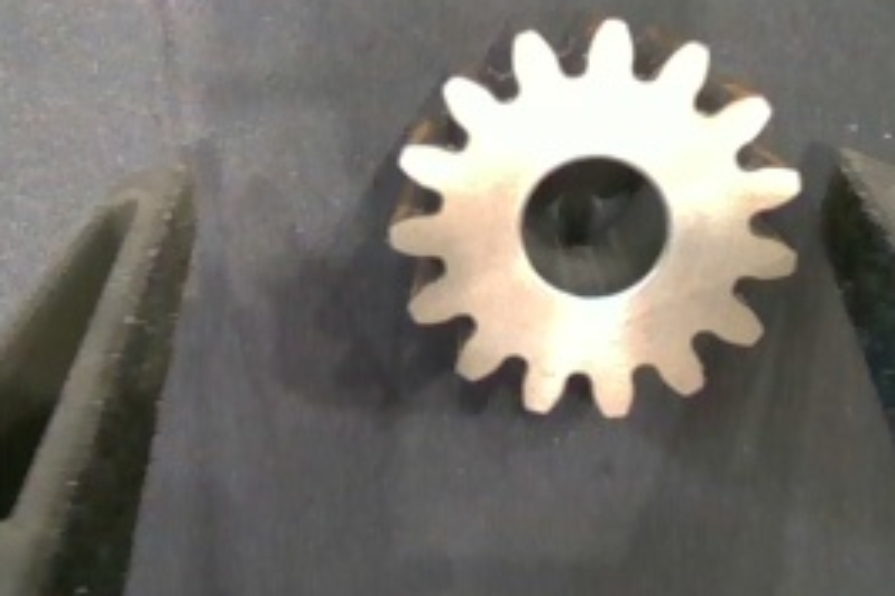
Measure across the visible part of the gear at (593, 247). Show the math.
True size: about 3.8 cm
Edges: (587, 381), (604, 24)
Apparent size = sqrt((604 - 587)^2 + (381 - 24)^2) = 357 px
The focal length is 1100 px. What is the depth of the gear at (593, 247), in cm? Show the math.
Distance from the camera = focal length * true size / apparent size = 1100 * 3.8 / 357 = 11.7 cm
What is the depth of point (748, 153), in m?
0.126
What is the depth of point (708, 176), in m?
0.114
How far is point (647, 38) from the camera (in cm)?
12.8
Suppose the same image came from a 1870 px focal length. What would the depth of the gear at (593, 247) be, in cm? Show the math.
Distance from the camera = focal length * true size / apparent size = 1870 * 3.8 / 357 = 19.9 cm
